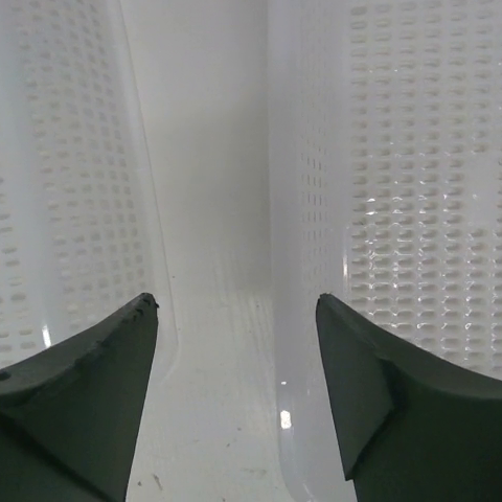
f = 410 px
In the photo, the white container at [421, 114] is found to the right of the gripper.
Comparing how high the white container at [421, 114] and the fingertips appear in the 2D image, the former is higher.
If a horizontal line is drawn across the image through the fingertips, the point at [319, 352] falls below it.
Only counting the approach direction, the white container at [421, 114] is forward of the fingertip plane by 17.1 centimeters.
